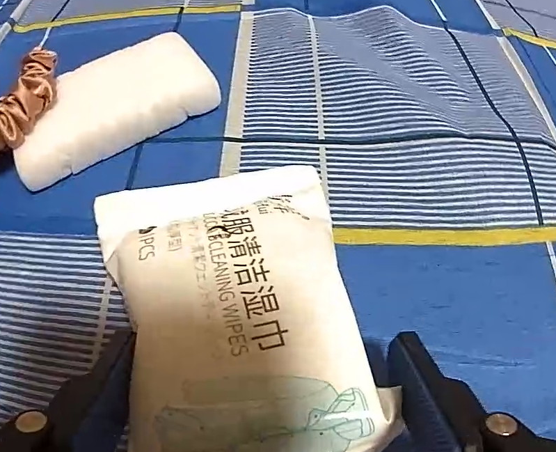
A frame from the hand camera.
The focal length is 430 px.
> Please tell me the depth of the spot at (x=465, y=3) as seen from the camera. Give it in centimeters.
The spot at (x=465, y=3) sits about 25.4 cm away.
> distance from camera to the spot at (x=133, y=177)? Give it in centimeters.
Looks like 17.1 cm.
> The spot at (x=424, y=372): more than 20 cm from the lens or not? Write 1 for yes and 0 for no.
0
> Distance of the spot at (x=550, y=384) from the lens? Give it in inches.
Roughly 4.9 in from the viewpoint.
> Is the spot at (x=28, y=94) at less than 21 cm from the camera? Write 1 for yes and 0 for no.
1
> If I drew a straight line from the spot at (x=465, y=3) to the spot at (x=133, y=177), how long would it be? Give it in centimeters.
My estimate is 25.3 cm.
